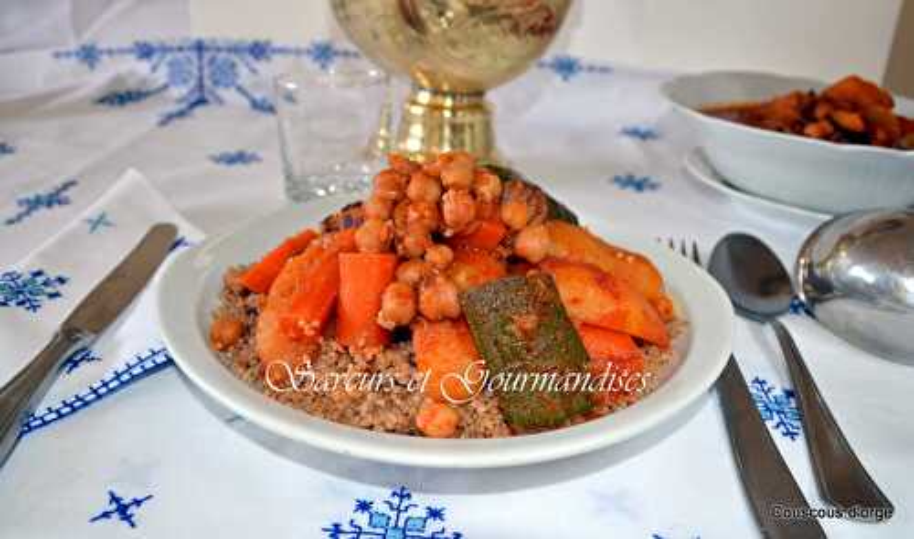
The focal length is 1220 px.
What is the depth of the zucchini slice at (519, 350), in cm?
41.4
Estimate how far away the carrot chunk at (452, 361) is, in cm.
41.8
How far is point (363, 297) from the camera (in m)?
0.44
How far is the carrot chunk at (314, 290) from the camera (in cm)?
44.1
